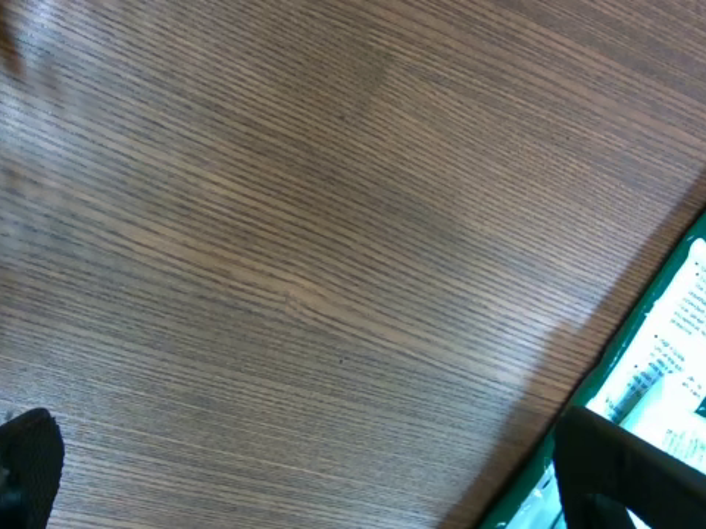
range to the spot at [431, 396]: 7.7 in
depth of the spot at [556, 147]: 7.7 in
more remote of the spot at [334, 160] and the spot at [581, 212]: the spot at [581, 212]
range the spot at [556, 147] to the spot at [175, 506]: 8.0 in
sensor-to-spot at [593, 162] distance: 8.0 in
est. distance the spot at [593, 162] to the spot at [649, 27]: 2.3 in
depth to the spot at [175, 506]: 6.9 in
